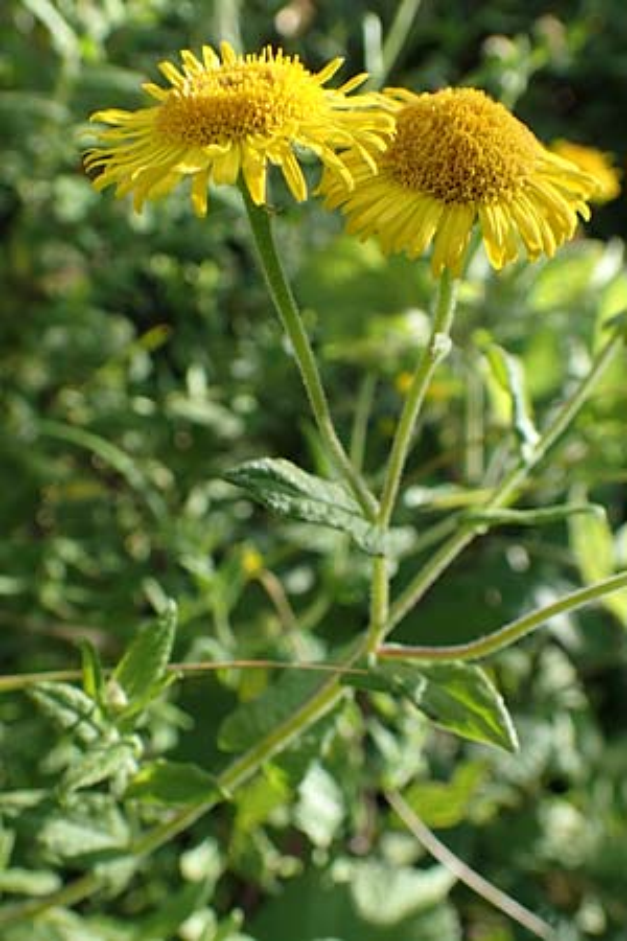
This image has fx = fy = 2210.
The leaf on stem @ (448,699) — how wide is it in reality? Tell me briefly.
Roughly 0.2 inches.
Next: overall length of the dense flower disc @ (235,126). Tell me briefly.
Estimated 1.0 inches.
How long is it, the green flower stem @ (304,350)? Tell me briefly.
around 1.2 inches
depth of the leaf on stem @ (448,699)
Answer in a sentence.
Its depth is about 7.7 inches.
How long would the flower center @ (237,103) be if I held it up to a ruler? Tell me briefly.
Estimated 0.6 inches.
